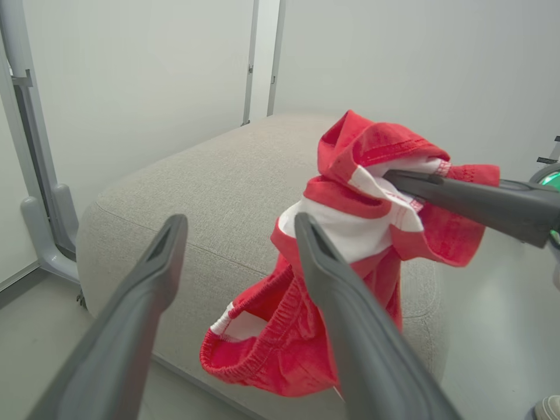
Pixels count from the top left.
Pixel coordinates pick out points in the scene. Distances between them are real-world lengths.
Could you work out the distance between the spot at 436,117 and the spot at 9,338? Reply in plain English. That's roughly 156.9 cm.
Could you work out the distance between the spot at 494,399 and the spot at 143,283? Reply in plain English. That's roughly 76.8 cm.
Could you work out the distance between the spot at 47,317 and the spot at 476,107? Reply in plain English. That's roughly 158.7 cm.
I want to know how far the spot at 494,399 is from the camera. Reply in plain English. About 58.5 cm.
Of the two, the spot at 9,338 and the spot at 143,283, which one is farther back? Reply in plain English. The spot at 9,338, by depth.
i need the depth for the spot at 47,317
Reply in plain English. I'd estimate 58.8 cm.
Along the viewing direction, how far away is the spot at 476,107? Reply in plain English. 119.1 cm from the camera.
